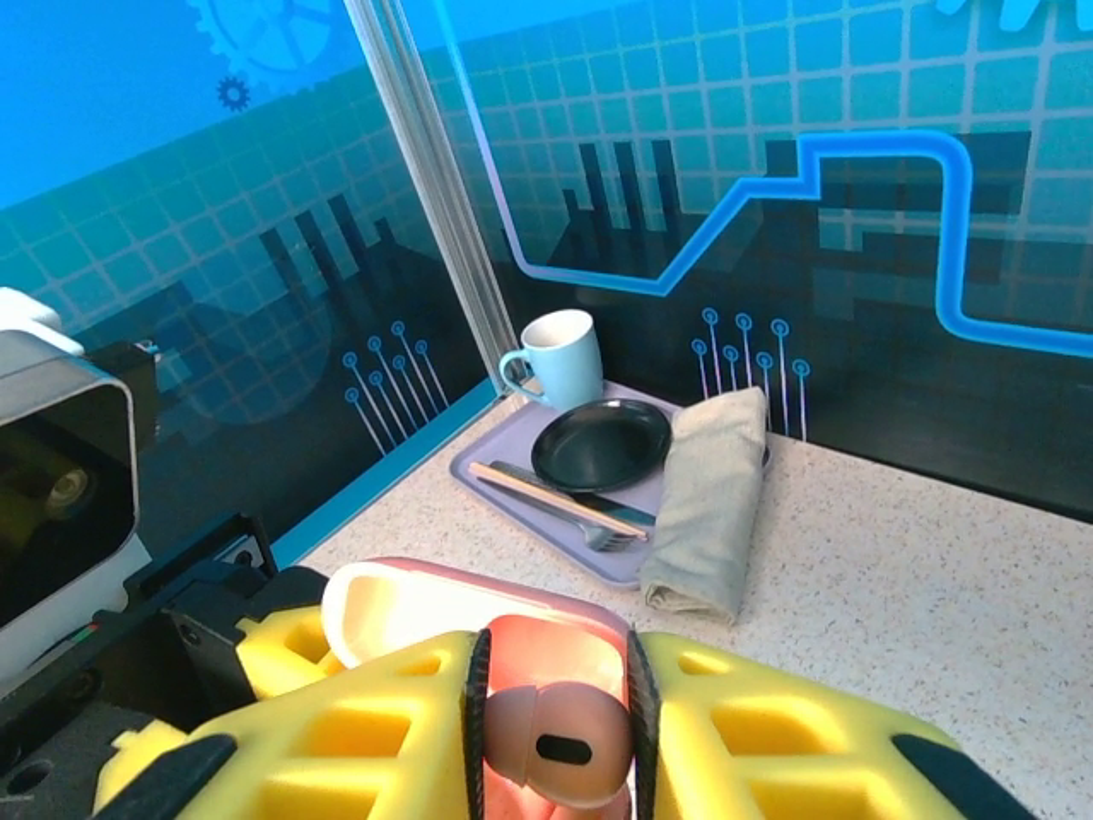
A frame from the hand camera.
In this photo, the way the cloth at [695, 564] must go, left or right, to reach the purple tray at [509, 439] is left.
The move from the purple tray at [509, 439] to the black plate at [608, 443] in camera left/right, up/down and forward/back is 11.0 centimeters to the right, 0.1 centimeters down and 6.5 centimeters back.
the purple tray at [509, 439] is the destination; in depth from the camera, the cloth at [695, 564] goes farther
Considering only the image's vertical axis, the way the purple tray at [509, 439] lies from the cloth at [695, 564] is up.
